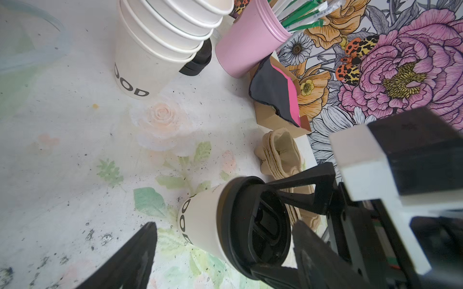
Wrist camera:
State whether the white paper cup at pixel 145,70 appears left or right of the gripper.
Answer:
left
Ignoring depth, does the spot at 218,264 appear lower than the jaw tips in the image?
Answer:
yes
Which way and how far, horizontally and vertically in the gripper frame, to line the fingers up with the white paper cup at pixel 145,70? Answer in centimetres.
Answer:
left: 9.7 centimetres, up: 6.9 centimetres
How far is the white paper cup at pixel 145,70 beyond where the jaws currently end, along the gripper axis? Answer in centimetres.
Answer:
14.7 centimetres
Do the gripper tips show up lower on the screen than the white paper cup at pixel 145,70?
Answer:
yes
